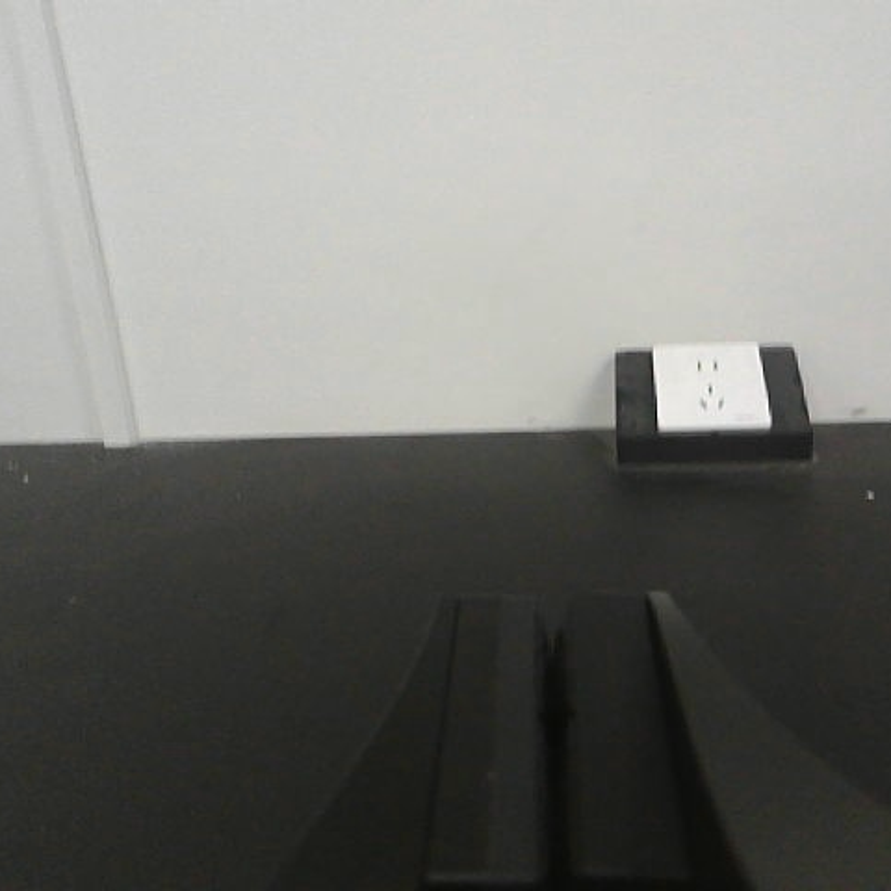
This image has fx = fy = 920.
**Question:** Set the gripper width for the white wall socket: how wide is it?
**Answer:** Around 8.1 centimetres.

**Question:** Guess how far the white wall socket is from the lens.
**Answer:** Around 69.2 centimetres.

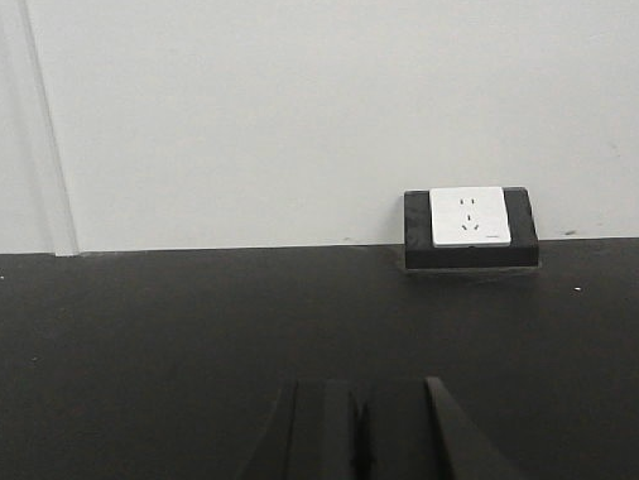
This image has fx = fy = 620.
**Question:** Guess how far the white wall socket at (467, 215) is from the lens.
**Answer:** Around 68.8 centimetres.

